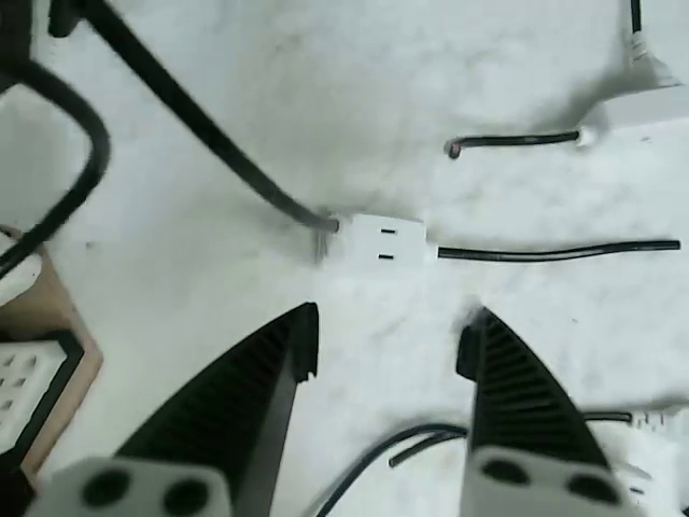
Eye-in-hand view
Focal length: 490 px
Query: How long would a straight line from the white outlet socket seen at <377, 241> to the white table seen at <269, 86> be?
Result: Estimated: 0.095 m.
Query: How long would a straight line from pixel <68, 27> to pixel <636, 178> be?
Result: Estimated: 0.294 m.
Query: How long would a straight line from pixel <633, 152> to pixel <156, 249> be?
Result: Estimated: 0.245 m.
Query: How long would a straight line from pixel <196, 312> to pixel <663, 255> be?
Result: Estimated: 0.236 m.
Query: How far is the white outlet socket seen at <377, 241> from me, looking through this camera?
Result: It's roughly 0.237 m from the lens.
